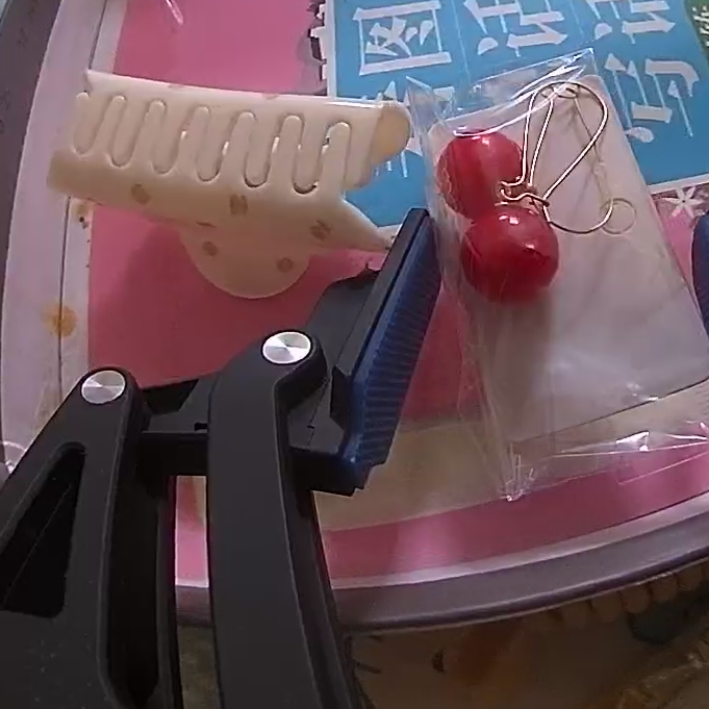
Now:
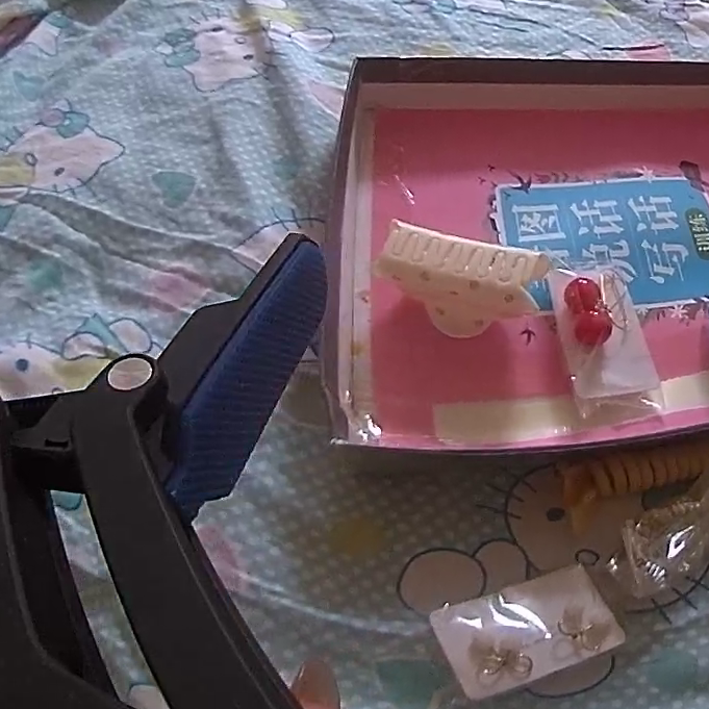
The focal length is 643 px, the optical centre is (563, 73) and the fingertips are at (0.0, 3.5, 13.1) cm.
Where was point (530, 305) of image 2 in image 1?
[364, 231]
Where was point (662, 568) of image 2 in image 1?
out of view
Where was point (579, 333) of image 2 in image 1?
[472, 272]
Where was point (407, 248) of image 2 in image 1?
[103, 132]
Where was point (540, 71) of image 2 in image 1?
out of view
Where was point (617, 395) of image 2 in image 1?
[590, 423]
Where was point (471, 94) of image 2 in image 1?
out of view
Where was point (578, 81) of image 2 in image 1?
out of view
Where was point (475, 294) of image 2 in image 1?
[248, 220]
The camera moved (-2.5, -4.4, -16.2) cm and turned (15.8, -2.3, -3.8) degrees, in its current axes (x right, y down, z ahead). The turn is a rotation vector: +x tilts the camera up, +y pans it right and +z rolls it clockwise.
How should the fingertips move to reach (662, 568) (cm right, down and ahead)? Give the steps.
Match in image 1: out of view, so can't triangulate
Depth by eye ≈ 18.4 cm
Right of the camera ≈ 3.7 cm
Down from the camera ≈ 18.4 cm
From the fingertips = (right, down, depth) - fingertips = (3.7, 18.4, 18.4) - (0.0, 3.5, 13.1) = (3.7, 14.9, 5.3) cm
Between the fingers? no
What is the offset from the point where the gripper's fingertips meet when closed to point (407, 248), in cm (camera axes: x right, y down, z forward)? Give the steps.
Match in image 1: (103, 132)
Lens distortion: too large to triangulate
Depth by eye ≈ 26.3 cm
Right of the camera ≈ -6.7 cm
Down from the camera ≈ 7.5 cm
From the fingertips = (right, down, depth) - fingertips = (-6.7, 7.5, 26.3) - (0.0, 3.5, 13.1) = (-6.7, 4.0, 13.2) cm
Between the fingers? no
